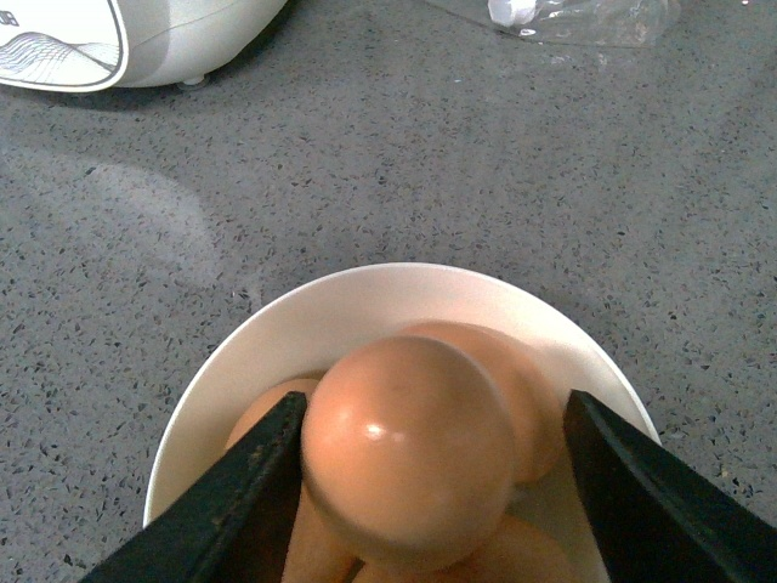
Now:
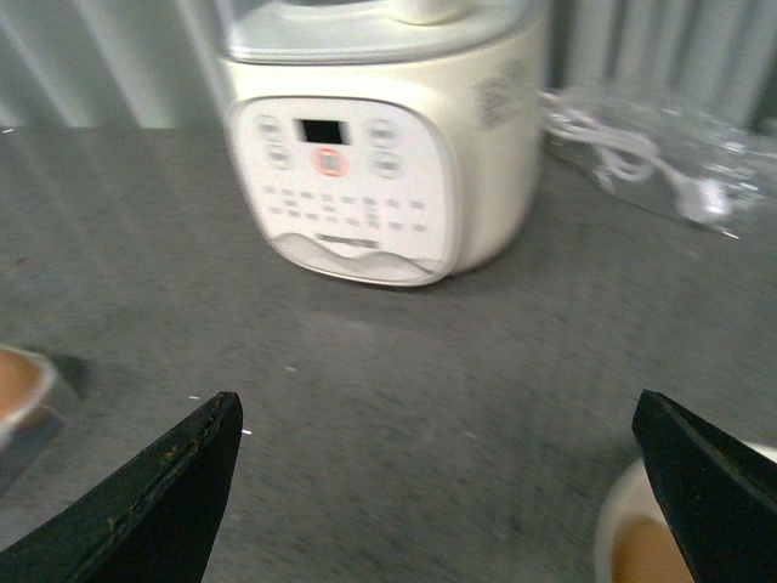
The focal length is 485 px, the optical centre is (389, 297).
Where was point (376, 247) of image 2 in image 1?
[14, 22]
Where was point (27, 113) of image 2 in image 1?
out of view
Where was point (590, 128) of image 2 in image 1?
out of view
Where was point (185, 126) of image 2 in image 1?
out of view
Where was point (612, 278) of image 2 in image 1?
[385, 91]
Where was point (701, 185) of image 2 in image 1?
out of view
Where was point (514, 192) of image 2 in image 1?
out of view
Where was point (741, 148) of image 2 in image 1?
out of view
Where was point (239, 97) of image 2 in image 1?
out of view
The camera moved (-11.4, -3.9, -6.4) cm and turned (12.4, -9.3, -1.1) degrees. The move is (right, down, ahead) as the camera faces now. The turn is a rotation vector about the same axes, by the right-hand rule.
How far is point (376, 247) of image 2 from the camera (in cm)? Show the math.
Same point in image 1: (14, 22)
Lens distortion: small
Corrected for the turn = (14, 22) rotated by (-12.4, 9.3, 1.1) degrees = (155, 161)
Parallax in x = 155 − 376 = -221 px
Pixels from centre = 155 − 389 = -234 px
Depth = (focal length × move right − pixels from centre × move ahead) / parallax = (485 × (-11.4) − (-234) × (-6.4)) / (-221) = (-5529 − 1497.6) / (-221) = -7026.6 / (-221) = 31.8 cm
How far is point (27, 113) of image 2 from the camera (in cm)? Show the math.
Same point in image 1: out of view, so can't triangulate
Depth by eye ≈ 77.0 cm
